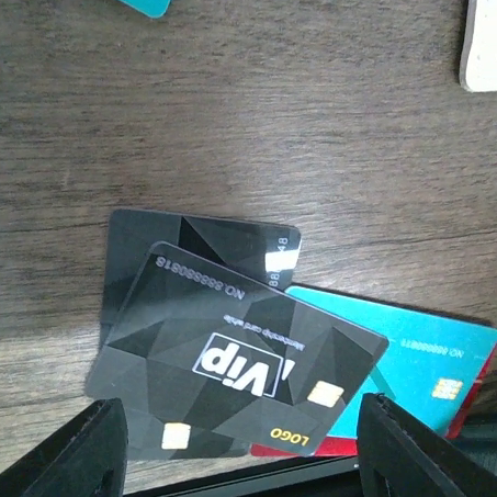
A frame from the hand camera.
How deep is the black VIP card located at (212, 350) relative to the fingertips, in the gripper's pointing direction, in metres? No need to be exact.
0.04 m

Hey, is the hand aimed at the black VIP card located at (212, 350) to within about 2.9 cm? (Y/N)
Y

